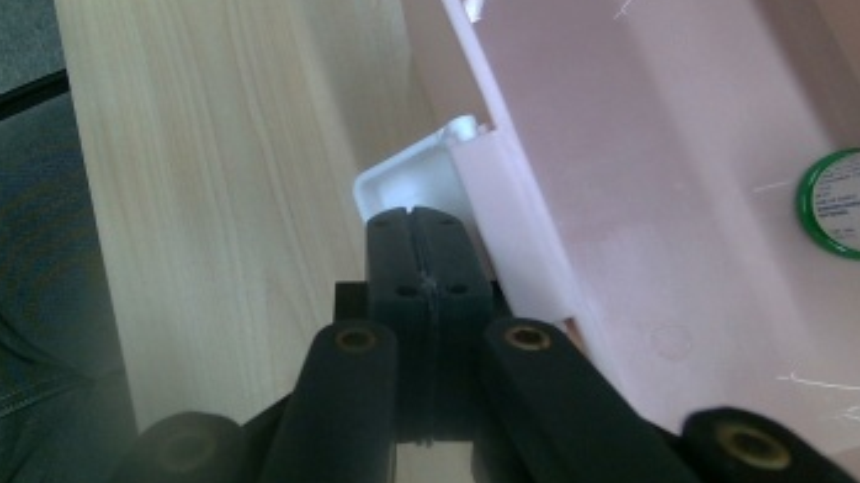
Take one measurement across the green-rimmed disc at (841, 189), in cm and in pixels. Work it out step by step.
Real span ≈ 3.7 cm
Edge pixels: (841, 151), (841, 255)
Apparent span = 255 - 151 = 104 px
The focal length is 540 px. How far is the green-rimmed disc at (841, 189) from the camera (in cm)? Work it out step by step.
Depth = focal length × real span / apparent span = 540 × 3.7 / 104 = 19.2 cm
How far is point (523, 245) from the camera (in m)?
0.080
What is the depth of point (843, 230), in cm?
18.4
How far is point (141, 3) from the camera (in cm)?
24.9
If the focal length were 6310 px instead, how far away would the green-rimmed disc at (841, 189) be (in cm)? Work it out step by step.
Depth = focal length × real span / apparent span = 6310 × 3.7 / 104 = 224.5 cm
